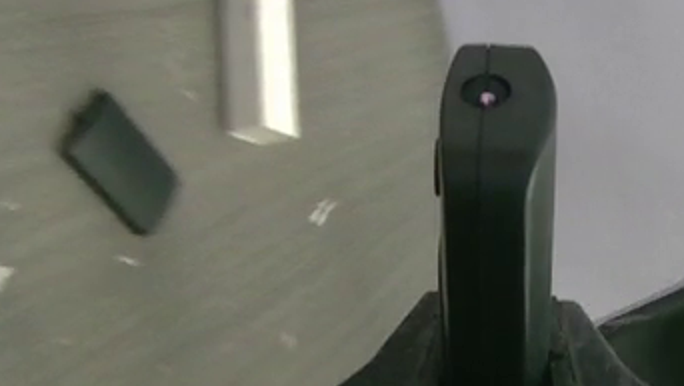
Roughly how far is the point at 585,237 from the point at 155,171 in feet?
1.614

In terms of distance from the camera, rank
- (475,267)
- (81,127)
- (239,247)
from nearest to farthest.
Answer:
(475,267) → (81,127) → (239,247)

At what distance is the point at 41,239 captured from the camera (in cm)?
35.9

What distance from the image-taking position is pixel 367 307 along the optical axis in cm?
57.5

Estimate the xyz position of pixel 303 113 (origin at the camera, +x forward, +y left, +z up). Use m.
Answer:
(0.542, 0.021, 0.049)

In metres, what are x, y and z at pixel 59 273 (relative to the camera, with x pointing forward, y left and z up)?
(0.364, 0.108, -0.032)

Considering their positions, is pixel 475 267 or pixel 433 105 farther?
pixel 433 105

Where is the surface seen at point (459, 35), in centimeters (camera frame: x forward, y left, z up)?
(79.0, -10.9, 14.5)

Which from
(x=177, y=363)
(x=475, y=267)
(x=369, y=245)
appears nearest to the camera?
(x=475, y=267)

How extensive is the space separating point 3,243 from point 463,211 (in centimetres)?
28.4

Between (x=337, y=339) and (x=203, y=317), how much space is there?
124 mm

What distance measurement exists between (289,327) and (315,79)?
16.2cm

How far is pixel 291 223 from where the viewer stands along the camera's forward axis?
0.512 m

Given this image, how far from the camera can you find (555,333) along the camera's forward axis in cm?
11.2

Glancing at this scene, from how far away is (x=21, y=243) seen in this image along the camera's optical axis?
35.0 centimetres

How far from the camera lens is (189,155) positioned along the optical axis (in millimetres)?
442

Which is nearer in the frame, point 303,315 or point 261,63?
point 261,63

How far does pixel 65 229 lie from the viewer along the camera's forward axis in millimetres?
370

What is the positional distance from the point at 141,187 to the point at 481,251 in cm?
32.6

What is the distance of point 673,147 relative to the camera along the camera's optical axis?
73.5 centimetres

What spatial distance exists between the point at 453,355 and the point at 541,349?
1.2cm

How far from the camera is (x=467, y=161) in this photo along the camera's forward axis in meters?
0.093
